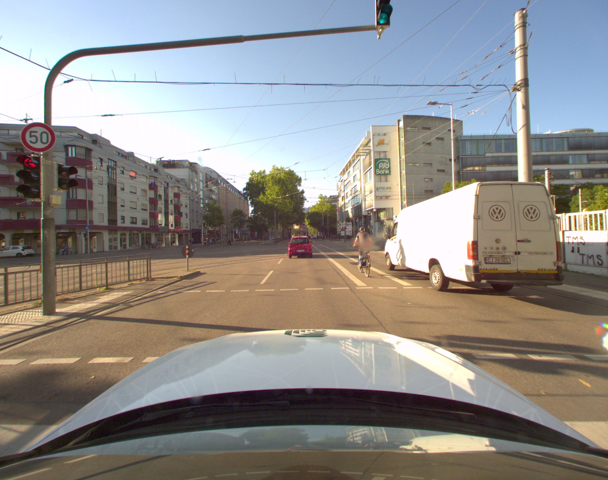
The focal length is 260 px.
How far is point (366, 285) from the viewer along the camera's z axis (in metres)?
7.23

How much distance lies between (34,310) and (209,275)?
4695 millimetres

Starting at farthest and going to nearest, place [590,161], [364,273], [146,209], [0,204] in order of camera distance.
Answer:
[590,161], [146,209], [0,204], [364,273]

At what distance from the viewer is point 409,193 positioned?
5222cm

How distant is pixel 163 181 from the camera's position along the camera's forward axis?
5715cm

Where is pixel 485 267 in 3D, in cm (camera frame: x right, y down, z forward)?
(359, 52, 517)

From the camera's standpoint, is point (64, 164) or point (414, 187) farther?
point (414, 187)

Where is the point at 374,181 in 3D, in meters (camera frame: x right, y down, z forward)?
(15.59, -12.76, 57.11)

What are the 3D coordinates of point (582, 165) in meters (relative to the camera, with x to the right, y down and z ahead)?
(59.02, -15.66, 54.65)

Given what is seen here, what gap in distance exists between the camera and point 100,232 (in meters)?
38.3

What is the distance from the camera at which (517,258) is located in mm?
5231

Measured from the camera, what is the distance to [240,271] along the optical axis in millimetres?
10733

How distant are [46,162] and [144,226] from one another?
5123 cm

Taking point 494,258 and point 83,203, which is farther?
point 83,203

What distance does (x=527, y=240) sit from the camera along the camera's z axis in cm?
527

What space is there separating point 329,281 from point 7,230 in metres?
46.8

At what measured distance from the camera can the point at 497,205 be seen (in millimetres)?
5271

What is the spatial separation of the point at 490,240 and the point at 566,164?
73.2 metres

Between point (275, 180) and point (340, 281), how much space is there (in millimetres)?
50209

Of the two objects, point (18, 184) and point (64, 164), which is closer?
point (64, 164)

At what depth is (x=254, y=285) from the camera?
767 cm

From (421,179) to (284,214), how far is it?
96.4ft

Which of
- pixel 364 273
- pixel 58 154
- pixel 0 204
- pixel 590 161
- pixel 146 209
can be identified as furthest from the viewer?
pixel 590 161
